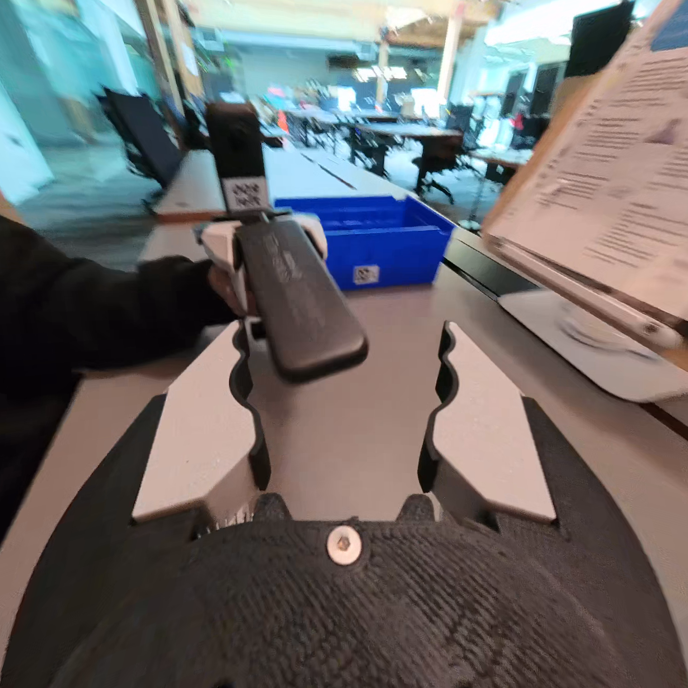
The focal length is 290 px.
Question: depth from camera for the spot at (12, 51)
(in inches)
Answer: It's about 133.4 inches away.

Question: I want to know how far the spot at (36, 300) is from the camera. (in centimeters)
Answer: I'd say 30.7 centimeters.

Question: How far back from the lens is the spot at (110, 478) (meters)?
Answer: Estimated at 0.064 meters.

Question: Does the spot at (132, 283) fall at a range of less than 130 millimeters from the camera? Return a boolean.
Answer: False

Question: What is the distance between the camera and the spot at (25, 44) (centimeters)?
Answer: Looks like 339.0 centimeters.

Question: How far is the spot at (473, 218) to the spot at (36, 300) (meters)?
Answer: It comes to 3.546 meters.

